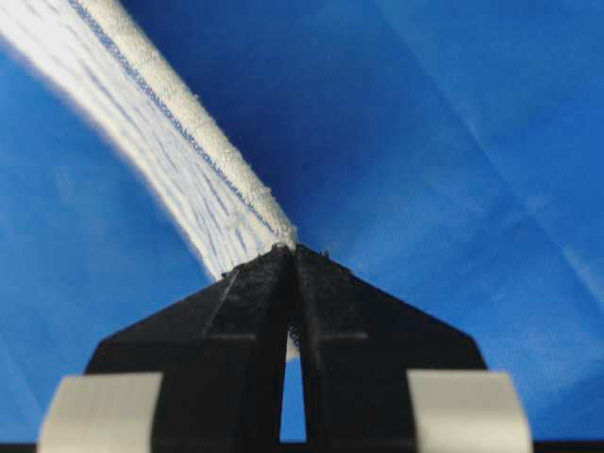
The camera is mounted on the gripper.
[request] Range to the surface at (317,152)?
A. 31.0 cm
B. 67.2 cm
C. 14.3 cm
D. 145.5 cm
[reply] A
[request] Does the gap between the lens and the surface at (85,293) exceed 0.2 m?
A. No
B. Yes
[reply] B
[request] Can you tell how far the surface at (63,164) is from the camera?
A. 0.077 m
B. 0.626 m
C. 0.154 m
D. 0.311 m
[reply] D
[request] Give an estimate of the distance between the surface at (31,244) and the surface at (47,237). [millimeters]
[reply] 9 mm
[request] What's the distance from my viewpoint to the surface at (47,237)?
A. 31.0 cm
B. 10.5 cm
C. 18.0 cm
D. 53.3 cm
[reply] A
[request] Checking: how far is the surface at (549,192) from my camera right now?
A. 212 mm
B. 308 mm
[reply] B
